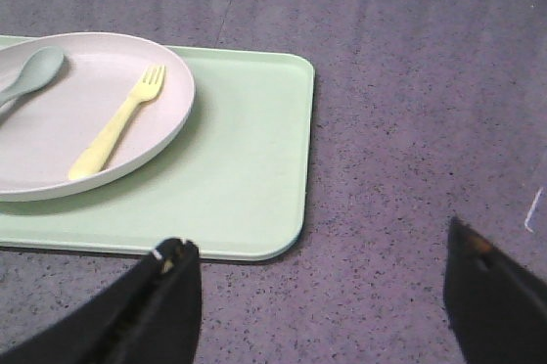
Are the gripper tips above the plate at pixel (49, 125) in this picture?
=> No
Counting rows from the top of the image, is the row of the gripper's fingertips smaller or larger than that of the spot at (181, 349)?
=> Smaller
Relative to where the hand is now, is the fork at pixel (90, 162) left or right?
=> Left
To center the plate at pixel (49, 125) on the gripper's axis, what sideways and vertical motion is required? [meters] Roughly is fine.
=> Left: 0.24 meters; down: 0.07 meters
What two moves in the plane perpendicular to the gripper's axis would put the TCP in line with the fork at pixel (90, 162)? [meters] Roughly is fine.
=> Left: 0.18 meters; down: 0.08 meters
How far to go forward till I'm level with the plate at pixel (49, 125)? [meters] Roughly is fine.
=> 0.31 meters
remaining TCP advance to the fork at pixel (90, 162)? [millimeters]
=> 256 millimeters
